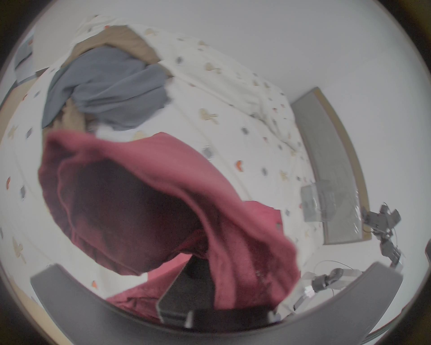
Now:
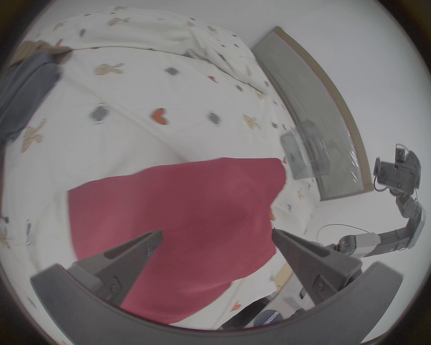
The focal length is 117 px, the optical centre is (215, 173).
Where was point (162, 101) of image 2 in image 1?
[240, 154]
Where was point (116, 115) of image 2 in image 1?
[218, 158]
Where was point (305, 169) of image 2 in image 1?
[314, 215]
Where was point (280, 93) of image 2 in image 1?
[307, 148]
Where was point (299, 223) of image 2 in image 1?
[302, 255]
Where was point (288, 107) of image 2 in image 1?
[311, 161]
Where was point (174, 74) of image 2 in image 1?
[246, 133]
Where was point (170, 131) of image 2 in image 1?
[243, 176]
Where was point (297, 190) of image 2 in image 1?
[304, 230]
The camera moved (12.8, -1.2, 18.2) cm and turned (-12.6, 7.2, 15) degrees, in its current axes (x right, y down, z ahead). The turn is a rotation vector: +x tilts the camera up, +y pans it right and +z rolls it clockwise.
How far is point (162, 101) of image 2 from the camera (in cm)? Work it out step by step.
Match in image 1: (240, 154)
Lens distortion: too large to triangulate
Estimated depth ≈ 22.3 cm
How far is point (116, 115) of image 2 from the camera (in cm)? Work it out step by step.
Match in image 1: (218, 158)
Lens distortion: too large to triangulate
Estimated depth ≈ 16.5 cm
